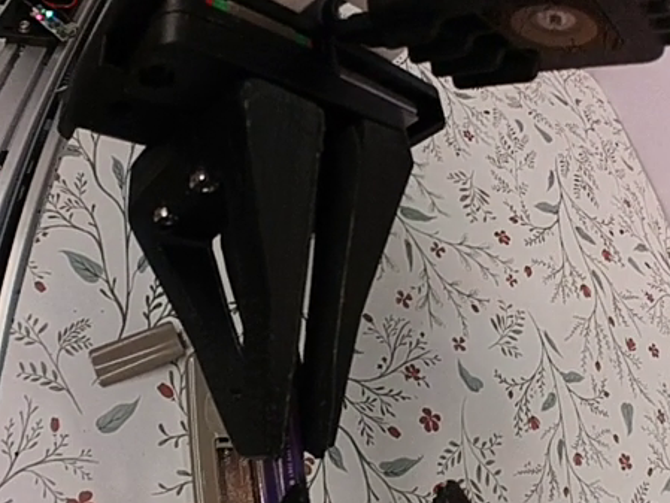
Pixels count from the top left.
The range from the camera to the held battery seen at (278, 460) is eleven centimetres.
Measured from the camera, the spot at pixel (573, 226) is fifty-one centimetres away.
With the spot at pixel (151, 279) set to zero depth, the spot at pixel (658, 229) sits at twenty-six centimetres.
